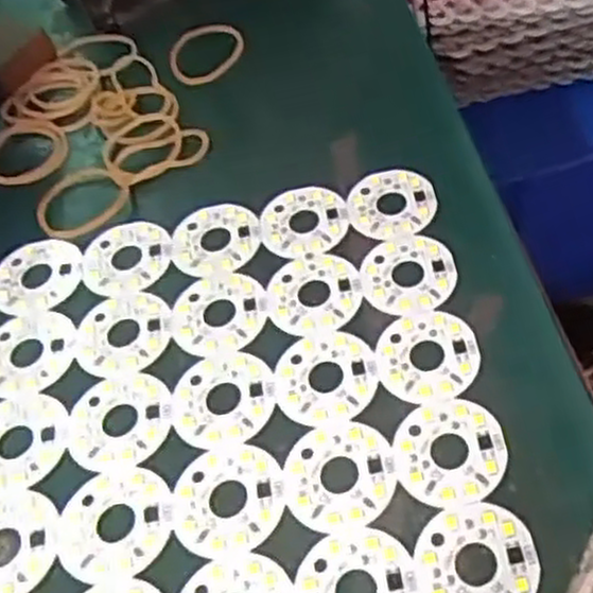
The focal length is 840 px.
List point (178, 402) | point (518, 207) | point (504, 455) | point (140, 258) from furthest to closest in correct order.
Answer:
point (518, 207), point (140, 258), point (178, 402), point (504, 455)

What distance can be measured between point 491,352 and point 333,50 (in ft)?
0.522

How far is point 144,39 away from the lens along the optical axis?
367 millimetres

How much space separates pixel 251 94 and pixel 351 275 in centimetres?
10.4

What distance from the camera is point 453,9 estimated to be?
2.959ft

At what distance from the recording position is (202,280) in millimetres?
284

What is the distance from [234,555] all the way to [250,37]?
21.9 centimetres

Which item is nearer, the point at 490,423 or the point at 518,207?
the point at 490,423

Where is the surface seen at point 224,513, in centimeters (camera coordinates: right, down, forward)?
(-1.8, 5.8, 23.8)

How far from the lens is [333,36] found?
1.142 feet

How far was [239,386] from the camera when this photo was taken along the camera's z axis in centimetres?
25.9

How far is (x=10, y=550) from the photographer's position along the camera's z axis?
0.803 ft

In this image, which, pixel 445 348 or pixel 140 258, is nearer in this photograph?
pixel 445 348

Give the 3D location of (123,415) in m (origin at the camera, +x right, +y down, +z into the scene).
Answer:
(-0.050, 0.034, 0.261)

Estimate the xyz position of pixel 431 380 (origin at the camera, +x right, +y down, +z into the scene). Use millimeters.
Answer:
(40, 24, 247)

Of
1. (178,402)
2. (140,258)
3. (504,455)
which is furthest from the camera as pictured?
(140,258)

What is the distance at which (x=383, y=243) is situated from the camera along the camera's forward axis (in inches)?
10.94

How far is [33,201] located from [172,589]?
157 mm

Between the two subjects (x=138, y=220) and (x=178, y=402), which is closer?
(x=178, y=402)

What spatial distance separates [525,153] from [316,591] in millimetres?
783

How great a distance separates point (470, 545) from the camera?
0.718 ft

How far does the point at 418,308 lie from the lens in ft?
0.857

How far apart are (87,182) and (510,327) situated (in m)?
0.170
